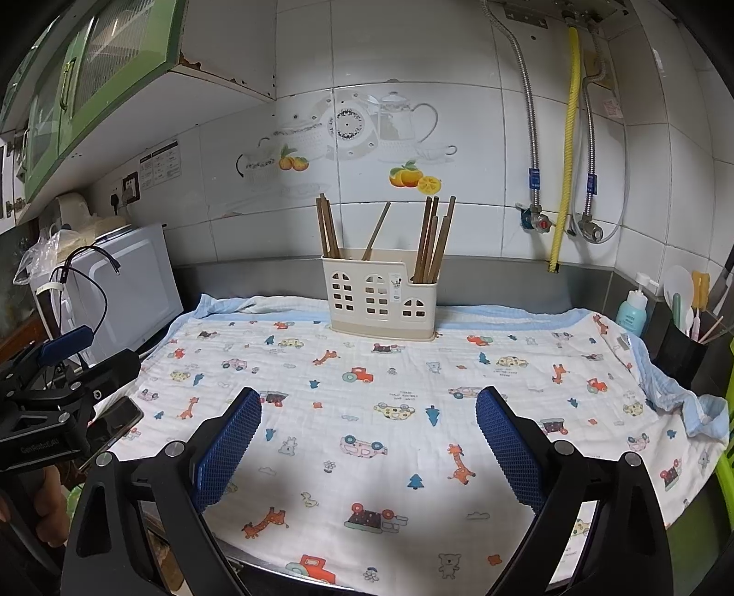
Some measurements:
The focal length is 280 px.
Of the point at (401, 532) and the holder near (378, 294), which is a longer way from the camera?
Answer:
The holder near (378, 294).
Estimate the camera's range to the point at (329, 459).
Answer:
11 in or so.
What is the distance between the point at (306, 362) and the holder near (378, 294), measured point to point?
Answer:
My estimate is 6 in.
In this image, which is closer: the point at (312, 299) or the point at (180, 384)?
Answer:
The point at (180, 384) is nearer.
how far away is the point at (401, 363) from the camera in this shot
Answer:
Around 17 in.
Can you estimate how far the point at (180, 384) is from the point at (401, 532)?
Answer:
roughly 16 in
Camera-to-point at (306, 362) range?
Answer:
About 18 in.
